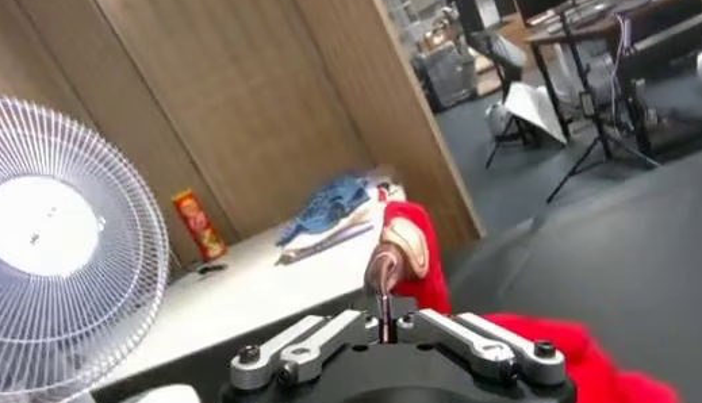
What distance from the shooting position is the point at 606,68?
9.995 ft

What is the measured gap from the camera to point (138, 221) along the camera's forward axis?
0.572 m

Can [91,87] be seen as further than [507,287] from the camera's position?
Yes

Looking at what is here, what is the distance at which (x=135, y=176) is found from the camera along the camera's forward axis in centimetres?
58.0

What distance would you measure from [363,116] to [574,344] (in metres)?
1.062

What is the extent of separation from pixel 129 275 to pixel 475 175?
304.6 centimetres

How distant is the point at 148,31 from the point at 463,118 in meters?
4.395

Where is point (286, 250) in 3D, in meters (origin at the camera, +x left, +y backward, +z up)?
(0.134, -0.931, -0.102)

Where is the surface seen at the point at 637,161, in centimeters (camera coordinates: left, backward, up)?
(-148.7, -223.5, 20.7)

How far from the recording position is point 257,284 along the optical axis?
0.923 m

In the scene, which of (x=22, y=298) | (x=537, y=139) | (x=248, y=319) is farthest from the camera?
(x=537, y=139)

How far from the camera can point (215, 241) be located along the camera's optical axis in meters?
1.292

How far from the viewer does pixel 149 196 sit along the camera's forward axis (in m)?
0.589

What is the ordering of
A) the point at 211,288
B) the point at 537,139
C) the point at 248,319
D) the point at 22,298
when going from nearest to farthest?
the point at 22,298 → the point at 248,319 → the point at 211,288 → the point at 537,139

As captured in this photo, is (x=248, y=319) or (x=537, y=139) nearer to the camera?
(x=248, y=319)

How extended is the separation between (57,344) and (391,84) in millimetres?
795

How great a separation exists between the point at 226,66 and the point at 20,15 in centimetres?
75.0

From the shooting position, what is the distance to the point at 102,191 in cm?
54.2

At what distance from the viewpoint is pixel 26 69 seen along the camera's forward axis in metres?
1.505

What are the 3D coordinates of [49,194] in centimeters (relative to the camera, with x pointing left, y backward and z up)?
(33.7, -50.5, 0.8)

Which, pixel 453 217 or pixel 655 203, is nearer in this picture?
pixel 655 203

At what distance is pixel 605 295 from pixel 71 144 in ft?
1.971

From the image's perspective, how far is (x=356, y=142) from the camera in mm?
1443
